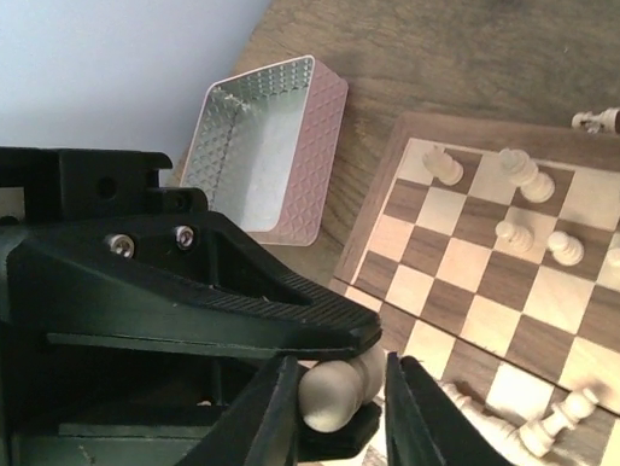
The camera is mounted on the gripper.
Input: Report the depth value at the point at <364, 35>. Measure in cm. No need to be exact. Don't use digits.
Output: Forty-six centimetres
Input: what depth is the point at <343, 244> at
Measure in cm. No need to be exact. Don't use digits.
Output: Forty-one centimetres
Input: What's the distance from my viewpoint to the point at <19, 68>, in cm? No need to be exact. Don't use digits.
Output: Fifty-five centimetres
Input: Give the depth of the point at <451, 88> relative to the camera. Measure in cm. No need to be exact. Don't use digits.
Output: Thirty-seven centimetres
Input: depth of the point at <229, 13>
Measure in cm. No need to be exact. Don't use digits.
Output: Sixty-five centimetres
